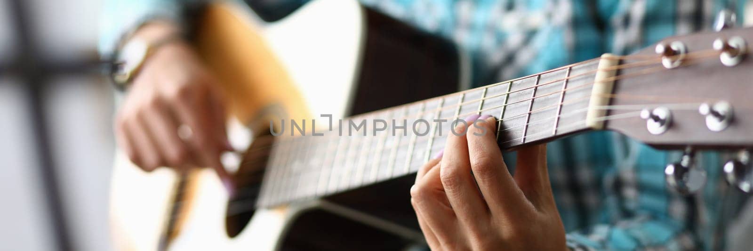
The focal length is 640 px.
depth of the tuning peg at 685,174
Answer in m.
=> 0.318
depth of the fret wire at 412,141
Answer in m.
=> 0.424
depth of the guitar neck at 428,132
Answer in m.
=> 0.413
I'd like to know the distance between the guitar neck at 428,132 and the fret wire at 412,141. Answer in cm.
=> 1.6
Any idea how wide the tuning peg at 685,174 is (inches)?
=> 0.8
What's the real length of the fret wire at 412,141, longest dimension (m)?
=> 0.047
